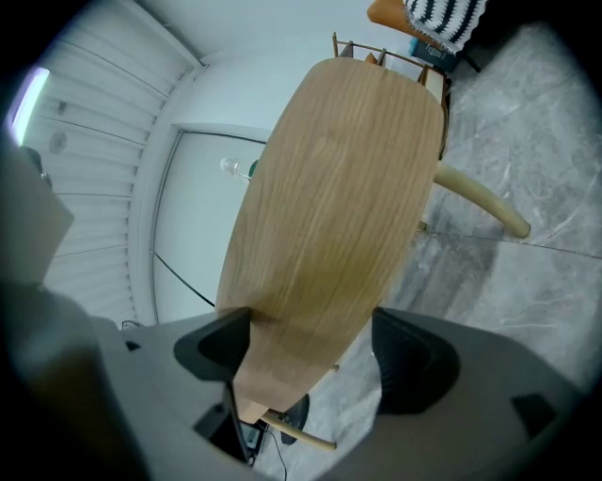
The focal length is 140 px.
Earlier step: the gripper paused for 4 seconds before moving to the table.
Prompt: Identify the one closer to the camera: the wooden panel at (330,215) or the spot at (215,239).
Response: wooden panel at (330,215)

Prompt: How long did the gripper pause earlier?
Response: The gripper paused for 4 seconds.

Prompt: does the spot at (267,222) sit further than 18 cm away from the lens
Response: No.

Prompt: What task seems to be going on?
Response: The gripper is held open near a bare wooden table, but the exact task isn't clear.

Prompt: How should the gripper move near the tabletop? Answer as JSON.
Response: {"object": "tabletop", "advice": "approach slowly and avoid scraping the surface"}

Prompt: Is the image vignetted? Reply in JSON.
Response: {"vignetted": true, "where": "dark corners"}

